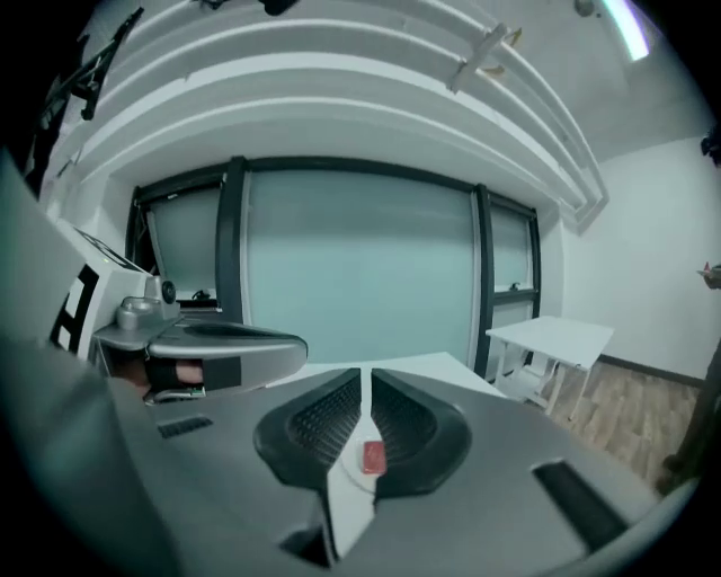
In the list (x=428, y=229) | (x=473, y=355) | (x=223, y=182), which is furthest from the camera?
(x=473, y=355)

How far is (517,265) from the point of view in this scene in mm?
1305

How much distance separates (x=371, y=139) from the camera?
69.3cm

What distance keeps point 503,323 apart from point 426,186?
1372 mm

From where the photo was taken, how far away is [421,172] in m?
0.95

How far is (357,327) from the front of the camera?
1002 mm

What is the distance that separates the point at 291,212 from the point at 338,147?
43.9 cm

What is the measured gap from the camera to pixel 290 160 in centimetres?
77.8

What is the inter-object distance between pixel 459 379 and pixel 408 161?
1.13 meters

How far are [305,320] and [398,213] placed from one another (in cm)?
85.3

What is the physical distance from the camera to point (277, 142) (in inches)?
25.55

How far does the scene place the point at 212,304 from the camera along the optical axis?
76.2 cm

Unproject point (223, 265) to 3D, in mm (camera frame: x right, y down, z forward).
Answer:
(-710, -115, 723)

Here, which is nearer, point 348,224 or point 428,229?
point 348,224

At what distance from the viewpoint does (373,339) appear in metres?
1.03

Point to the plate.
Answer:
(352, 487)

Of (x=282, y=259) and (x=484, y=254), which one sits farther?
(x=484, y=254)

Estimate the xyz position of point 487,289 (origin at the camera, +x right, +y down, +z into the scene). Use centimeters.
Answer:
(91.6, 0.8, 109.6)

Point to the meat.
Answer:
(373, 455)
